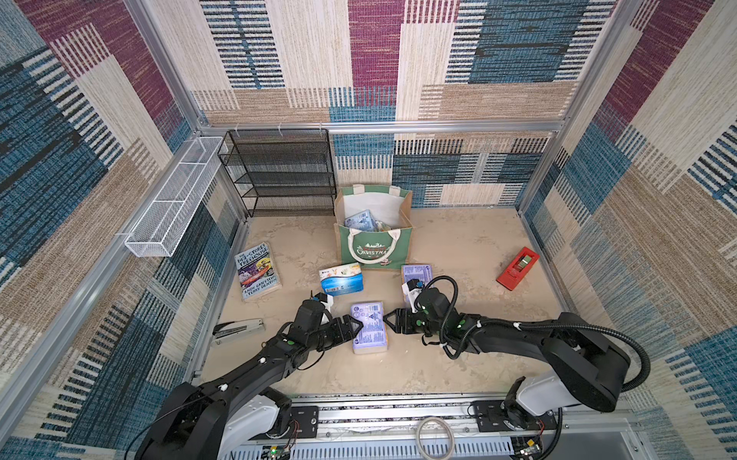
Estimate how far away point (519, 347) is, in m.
0.537
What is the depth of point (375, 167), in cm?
111.7
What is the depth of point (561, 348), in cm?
45.2
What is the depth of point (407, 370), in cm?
83.7
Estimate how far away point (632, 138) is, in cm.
73.0
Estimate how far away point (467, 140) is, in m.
1.034
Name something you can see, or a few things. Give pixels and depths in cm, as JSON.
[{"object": "green burlap Christmas canvas bag", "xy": [373, 225], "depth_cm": 100.2}, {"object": "colourful paperback book", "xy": [258, 275], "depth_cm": 100.7}, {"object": "red tape dispenser", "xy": [522, 263], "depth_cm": 97.9}, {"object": "black stapler", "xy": [241, 330], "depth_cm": 88.3}, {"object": "black wire mesh shelf", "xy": [274, 170], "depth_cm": 111.7}]
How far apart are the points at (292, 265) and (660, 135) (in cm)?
108.1
